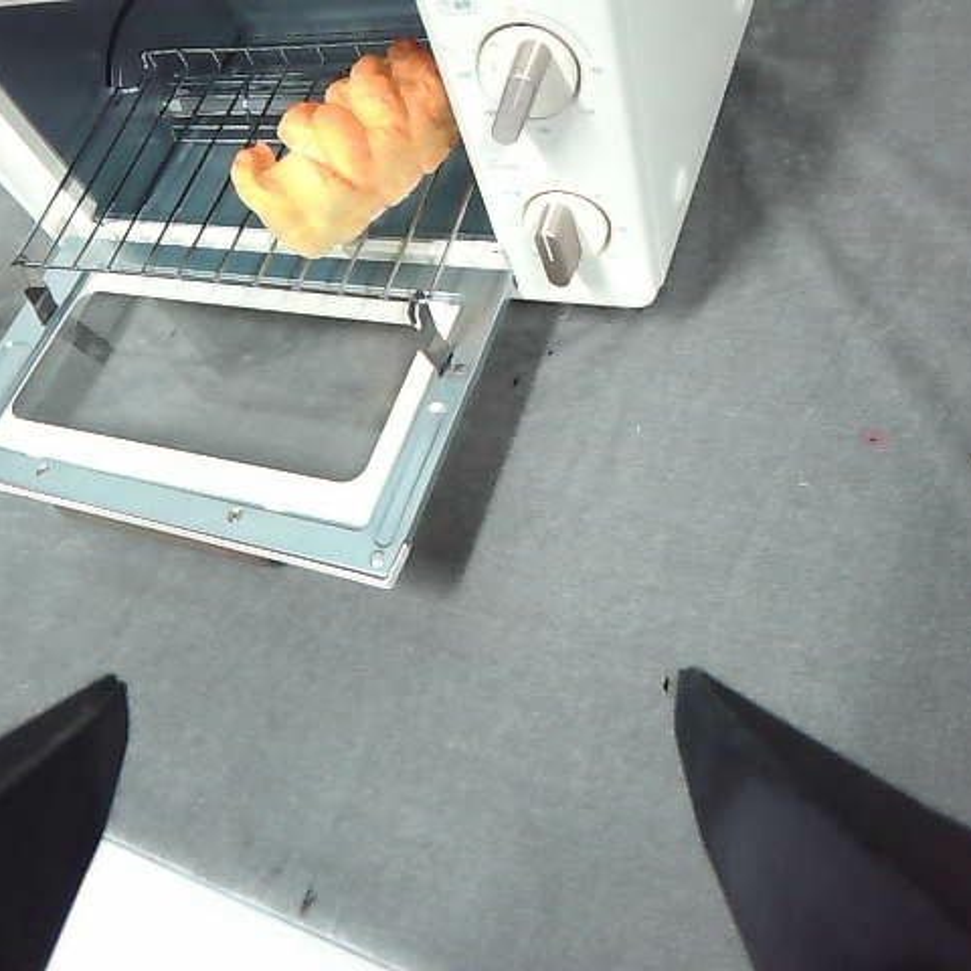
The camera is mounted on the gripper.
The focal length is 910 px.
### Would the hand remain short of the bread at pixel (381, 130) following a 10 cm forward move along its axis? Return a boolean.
True

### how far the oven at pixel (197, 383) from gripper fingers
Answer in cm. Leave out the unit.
42.4

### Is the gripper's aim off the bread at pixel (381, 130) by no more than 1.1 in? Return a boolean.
False

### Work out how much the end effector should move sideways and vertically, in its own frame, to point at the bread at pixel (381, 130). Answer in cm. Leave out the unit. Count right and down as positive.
[-0.8, -7.1]

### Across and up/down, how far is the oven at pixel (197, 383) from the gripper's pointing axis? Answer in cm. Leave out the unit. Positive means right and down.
[-11.6, 6.3]

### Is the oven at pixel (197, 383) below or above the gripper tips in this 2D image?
Above

